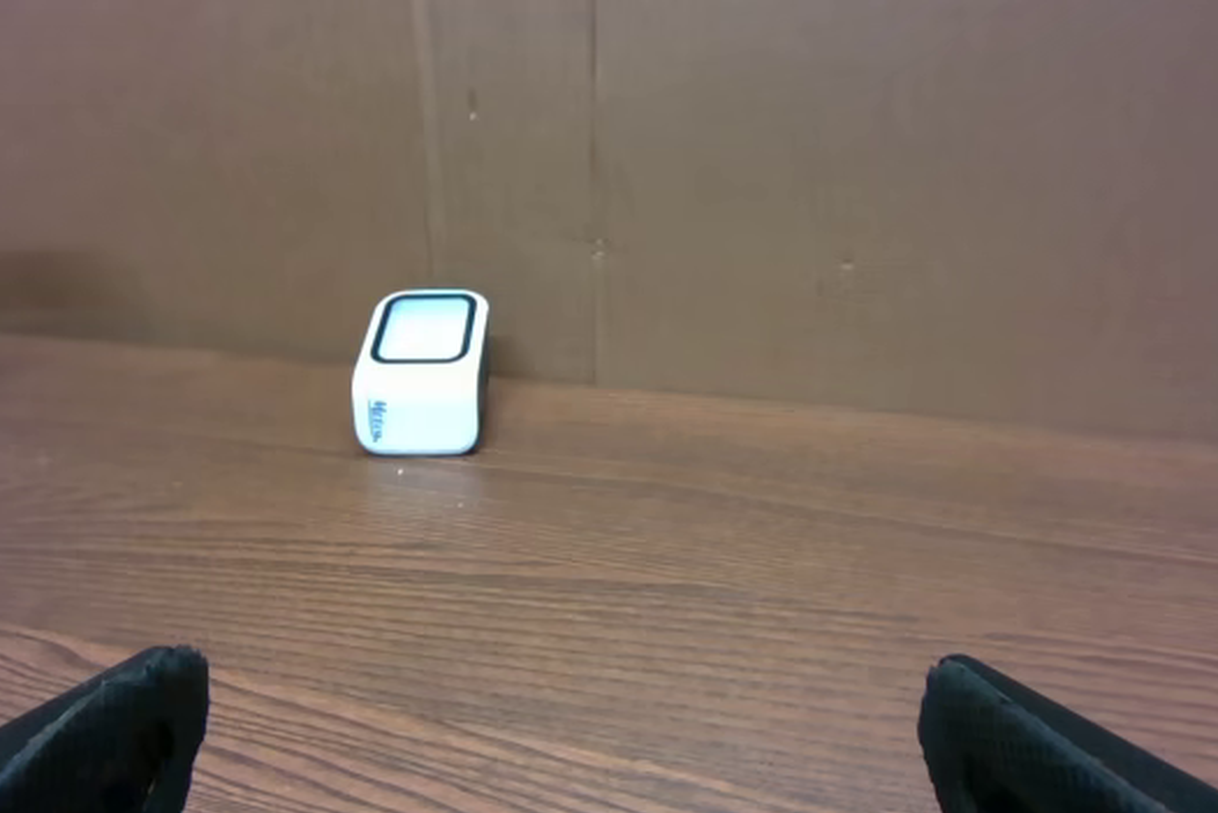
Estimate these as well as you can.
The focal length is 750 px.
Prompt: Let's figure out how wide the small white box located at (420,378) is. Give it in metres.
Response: 0.093

